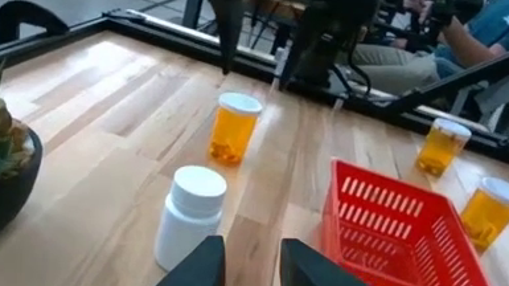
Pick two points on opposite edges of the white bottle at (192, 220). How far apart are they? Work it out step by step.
Real size: about 3.6 cm
Edges: (163, 213), (217, 227)
Apparent size = sqrt((217 - 163)^2 + (227 - 213)^2) = 56 px
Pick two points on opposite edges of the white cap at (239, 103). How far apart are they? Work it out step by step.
Real size: about 4.2 cm
Edges: (220, 98), (261, 109)
Apparent size = sqrt((261 - 220)^2 + (109 - 98)^2) = 42 px
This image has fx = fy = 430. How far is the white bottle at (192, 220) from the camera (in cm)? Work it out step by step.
Depth = focal length * real size / apparent size = 430 * 3.6 / 56 = 27.6 cm
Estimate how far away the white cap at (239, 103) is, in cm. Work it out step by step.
Depth = focal length * real size / apparent size = 430 * 4.2 / 42 = 43.0 cm
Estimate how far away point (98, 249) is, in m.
0.306
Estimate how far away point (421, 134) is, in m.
0.708
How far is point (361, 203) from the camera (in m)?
0.391
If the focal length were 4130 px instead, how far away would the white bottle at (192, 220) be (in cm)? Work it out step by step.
Depth = focal length * real size / apparent size = 4130 * 3.6 / 56 = 265.5 cm
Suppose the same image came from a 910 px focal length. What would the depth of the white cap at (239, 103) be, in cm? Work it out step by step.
Depth = focal length * real size / apparent size = 910 * 4.2 / 42 = 91.0 cm
